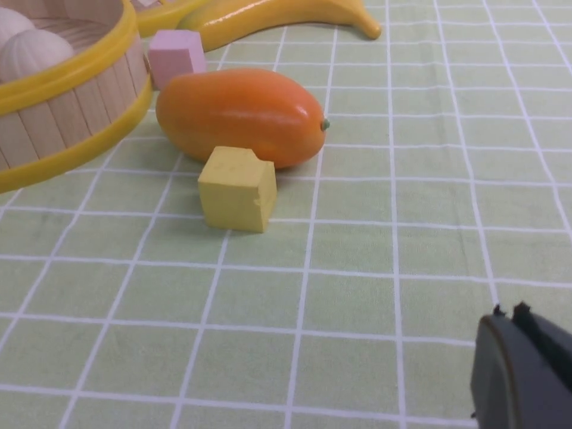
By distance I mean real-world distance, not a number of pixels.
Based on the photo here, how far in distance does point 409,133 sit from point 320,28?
0.602 feet

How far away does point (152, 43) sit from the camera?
42.0cm

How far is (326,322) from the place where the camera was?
0.261m

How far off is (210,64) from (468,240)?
0.278 m

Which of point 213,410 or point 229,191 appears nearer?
point 213,410

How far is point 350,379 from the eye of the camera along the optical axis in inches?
9.36

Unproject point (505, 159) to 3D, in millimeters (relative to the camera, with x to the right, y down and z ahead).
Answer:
(140, -35, 345)

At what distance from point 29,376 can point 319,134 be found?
0.652 feet

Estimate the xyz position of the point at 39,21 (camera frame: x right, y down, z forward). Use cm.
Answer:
(-21.7, -17.0, 48.6)

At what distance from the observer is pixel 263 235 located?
1.012ft

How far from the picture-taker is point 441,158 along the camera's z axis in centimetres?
35.0

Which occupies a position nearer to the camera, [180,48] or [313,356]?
[313,356]

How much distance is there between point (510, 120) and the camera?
37.8 cm

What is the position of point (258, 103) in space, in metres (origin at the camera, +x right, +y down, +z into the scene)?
(-0.016, -0.065, 0.317)

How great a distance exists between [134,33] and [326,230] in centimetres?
20.5

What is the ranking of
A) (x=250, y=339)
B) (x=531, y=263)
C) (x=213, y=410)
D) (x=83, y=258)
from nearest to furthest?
1. (x=213, y=410)
2. (x=250, y=339)
3. (x=531, y=263)
4. (x=83, y=258)

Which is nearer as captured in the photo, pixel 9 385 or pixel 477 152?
pixel 9 385

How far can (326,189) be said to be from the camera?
334 millimetres

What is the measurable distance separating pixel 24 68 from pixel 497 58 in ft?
1.172

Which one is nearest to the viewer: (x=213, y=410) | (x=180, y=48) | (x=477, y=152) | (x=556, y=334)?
(x=556, y=334)

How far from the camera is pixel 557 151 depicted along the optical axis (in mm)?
349

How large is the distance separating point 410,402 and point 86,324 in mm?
159

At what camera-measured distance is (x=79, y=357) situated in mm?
255
